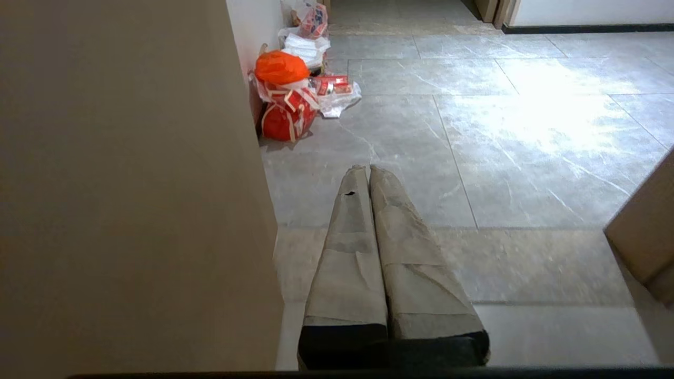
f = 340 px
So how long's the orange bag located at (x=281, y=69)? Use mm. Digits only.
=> 192
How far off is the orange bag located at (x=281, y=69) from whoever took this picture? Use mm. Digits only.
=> 1194
